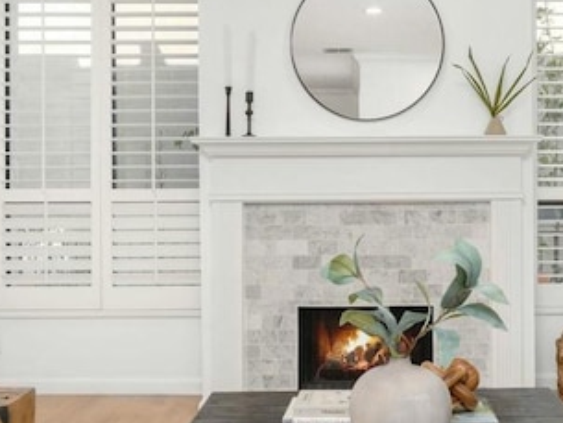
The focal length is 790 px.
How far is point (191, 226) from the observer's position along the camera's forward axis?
4705 millimetres

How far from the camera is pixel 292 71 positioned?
4303mm

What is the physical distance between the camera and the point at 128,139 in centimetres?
479

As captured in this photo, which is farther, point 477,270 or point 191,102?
point 191,102

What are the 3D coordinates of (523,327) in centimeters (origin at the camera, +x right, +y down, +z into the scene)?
(129, 62, 414)

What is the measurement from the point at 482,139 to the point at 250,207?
4.24 ft

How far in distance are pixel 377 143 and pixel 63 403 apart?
2.28 meters

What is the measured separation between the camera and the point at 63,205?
4808mm

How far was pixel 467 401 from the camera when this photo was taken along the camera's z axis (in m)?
2.29

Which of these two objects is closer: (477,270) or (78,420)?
(477,270)

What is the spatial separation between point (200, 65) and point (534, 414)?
271cm

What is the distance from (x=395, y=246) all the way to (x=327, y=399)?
74.8 inches

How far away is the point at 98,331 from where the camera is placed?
189 inches

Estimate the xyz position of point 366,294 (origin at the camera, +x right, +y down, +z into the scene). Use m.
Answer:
(0.22, 0.21, 2.03)

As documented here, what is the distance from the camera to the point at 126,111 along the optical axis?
15.7 feet

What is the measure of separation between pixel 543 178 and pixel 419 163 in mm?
870

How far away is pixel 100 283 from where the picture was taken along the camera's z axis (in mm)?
4785

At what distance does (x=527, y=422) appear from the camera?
2.31m

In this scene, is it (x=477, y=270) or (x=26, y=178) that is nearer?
(x=477, y=270)

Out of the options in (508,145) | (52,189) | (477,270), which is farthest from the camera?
(52,189)

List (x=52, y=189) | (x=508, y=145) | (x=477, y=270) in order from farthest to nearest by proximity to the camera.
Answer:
(x=52, y=189) > (x=508, y=145) > (x=477, y=270)

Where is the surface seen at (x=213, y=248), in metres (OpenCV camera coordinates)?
(-0.36, 0.19, 4.30)

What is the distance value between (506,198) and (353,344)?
1122 mm
